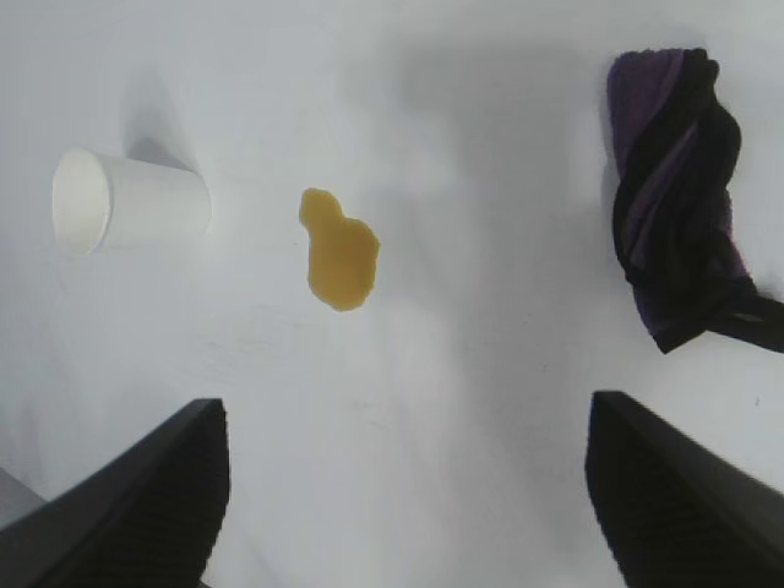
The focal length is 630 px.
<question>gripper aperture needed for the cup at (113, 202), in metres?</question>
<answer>approx. 0.052m</answer>
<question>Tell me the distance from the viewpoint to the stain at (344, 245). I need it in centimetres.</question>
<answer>approx. 36.9cm</answer>
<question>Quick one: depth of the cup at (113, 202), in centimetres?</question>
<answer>approx. 36.7cm</answer>
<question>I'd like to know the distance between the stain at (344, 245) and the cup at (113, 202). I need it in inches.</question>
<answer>approx. 5.4in</answer>
